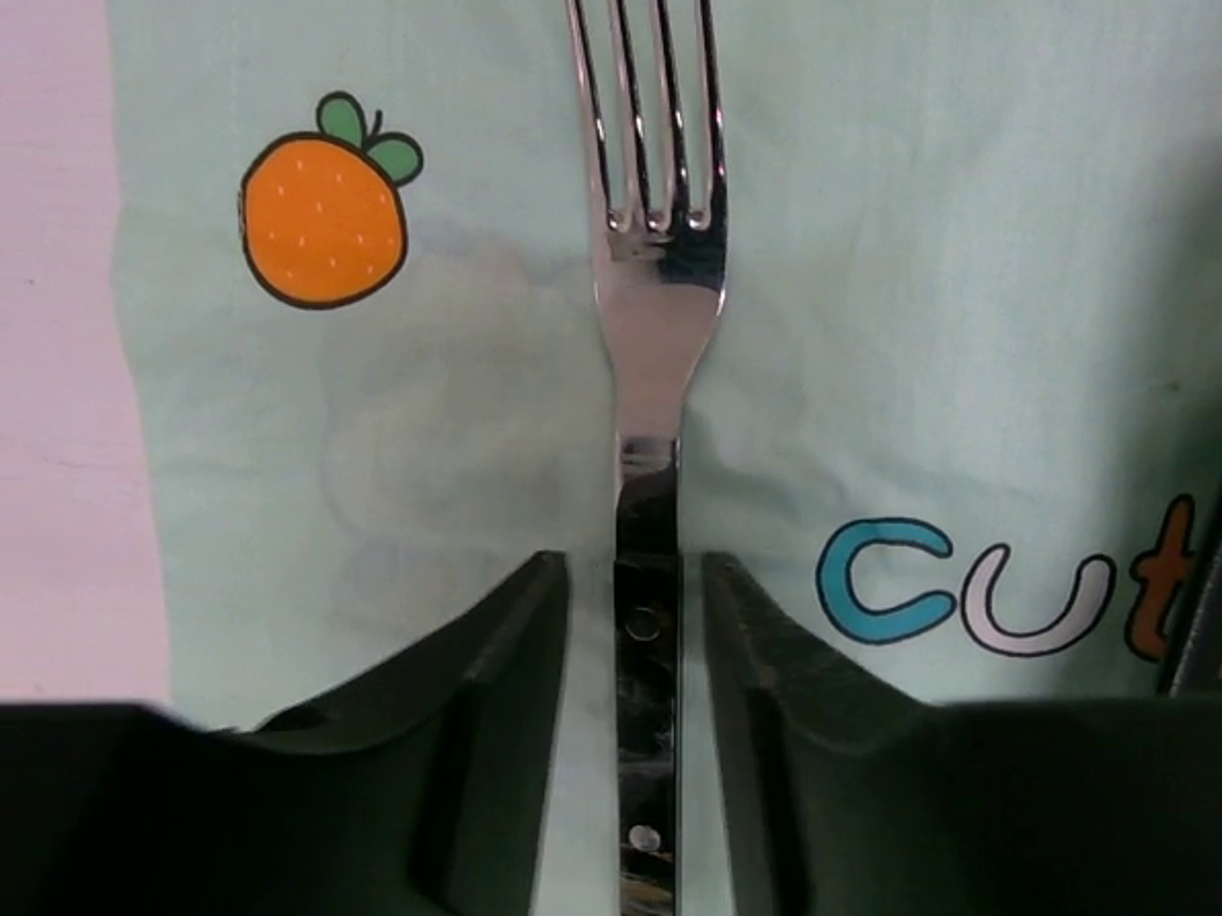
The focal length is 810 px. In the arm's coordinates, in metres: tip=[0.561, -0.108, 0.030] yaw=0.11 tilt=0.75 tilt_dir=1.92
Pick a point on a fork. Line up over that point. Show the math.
Fork: at (660, 233)
Going straight down, the gripper lands at: (631, 567)
Offset right in the picture ≈ 0.008 m
Offset up in the picture ≈ 0.060 m
Picture right, in the arm's axes = (cos(yaw), sin(yaw)) = (cos(0.11), sin(0.11)) = (0.994, 0.110)
Picture up, in the arm's axes = (-sin(yaw), cos(yaw)) = (-0.110, 0.994)
Move = offset right * picture right + offset up * picture up = 0.008 * (0.994, 0.110) + 0.060 * (-0.110, 0.994) = (0.001, 0.061) m
Target = tip + move = (0.561, -0.108) + (0.001, 0.061) = (0.562, -0.047) m
Length of the move = sqrt(0.001^2 + 0.061^2) = 0.061 m
Lined up before the move (within 0.02 m)? 0.061 >= 0.02, so no
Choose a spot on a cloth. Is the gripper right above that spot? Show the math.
Cloth: at (1023, 192)
Going straight down, the gripper lands at: (631, 567)
Offset right in the picture ≈ 0.063 m
Offset up in the picture ≈ 0.063 m
Picture right, in the arm's axes = (cos(yaw), sin(yaw)) = (cos(0.11), sin(0.11)) = (0.994, 0.110)
Picture up, in the arm's axes = (-sin(yaw), cos(yaw)) = (-0.110, 0.994)
Move = offset right * picture right + offset up * picture up = 0.063 * (0.994, 0.110) + 0.063 * (-0.110, 0.994) = (0.056, 0.070) m
Target = tip + move = (0.561, -0.108) + (0.056, 0.070) = (0.617, -0.038) m
Length of the move = sqrt(0.056^2 + 0.070^2) = 0.090 m
Lined up (within 0.02 m)? 0.090 >= 0.02, so no
